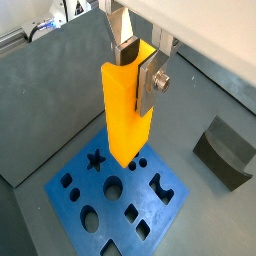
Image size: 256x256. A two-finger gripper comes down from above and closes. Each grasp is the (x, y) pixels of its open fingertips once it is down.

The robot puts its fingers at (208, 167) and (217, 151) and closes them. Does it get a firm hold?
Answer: Yes

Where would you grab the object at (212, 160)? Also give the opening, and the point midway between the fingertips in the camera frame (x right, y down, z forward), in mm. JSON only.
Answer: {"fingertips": [[218, 178], [229, 161]], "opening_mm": 54, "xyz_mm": [245, 75, 384]}

